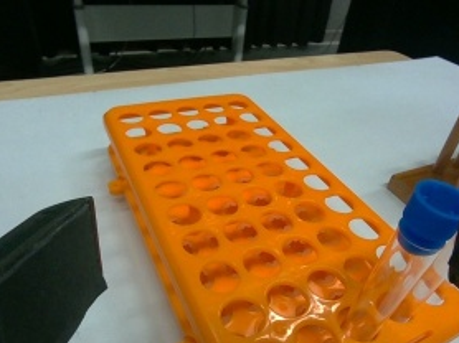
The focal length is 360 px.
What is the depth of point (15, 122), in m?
0.330
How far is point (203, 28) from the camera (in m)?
1.775
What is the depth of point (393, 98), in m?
0.480
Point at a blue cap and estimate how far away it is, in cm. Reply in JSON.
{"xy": [430, 221], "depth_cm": 10.0}
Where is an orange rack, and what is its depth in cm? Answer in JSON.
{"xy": [266, 239], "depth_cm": 18.6}
